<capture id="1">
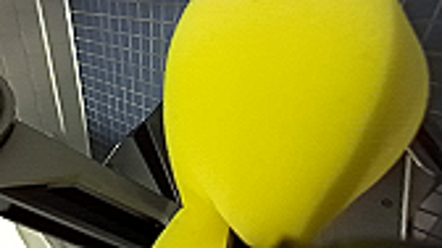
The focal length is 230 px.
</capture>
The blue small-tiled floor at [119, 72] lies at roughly 844 mm from the camera.
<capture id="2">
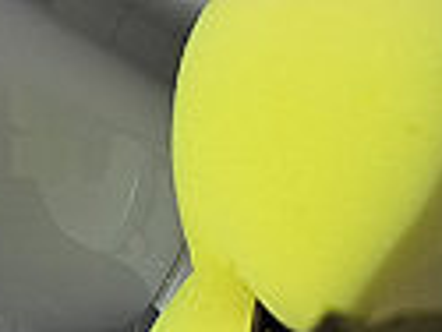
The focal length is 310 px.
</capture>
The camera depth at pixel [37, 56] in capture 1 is 817 mm.
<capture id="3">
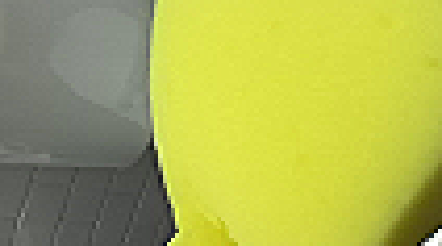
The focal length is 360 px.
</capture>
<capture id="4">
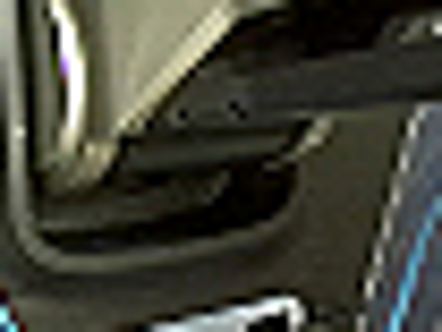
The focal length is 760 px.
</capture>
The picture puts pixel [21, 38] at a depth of 398 mm.
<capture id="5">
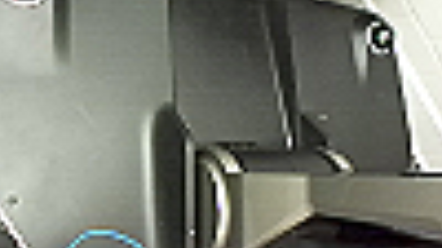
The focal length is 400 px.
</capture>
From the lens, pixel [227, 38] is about 581 mm away.
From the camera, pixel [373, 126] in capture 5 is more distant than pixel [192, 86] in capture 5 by 109 mm.
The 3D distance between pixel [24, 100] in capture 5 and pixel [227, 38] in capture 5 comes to 299 mm.
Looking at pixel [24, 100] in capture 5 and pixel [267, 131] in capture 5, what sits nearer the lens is pixel [24, 100] in capture 5.
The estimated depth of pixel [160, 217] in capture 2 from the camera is 380 mm.
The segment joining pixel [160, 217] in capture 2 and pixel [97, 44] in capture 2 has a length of 208 mm.
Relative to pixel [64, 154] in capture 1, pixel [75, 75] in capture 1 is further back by 651 mm.
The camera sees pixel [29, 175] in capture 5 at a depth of 377 mm.
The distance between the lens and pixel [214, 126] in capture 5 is 530 mm.
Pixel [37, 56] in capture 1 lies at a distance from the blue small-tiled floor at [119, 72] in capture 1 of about 289 mm.
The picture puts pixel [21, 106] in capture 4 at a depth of 396 mm.
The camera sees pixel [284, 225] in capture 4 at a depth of 508 mm.
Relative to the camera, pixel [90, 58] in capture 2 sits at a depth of 325 mm.
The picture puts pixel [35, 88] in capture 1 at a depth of 831 mm.
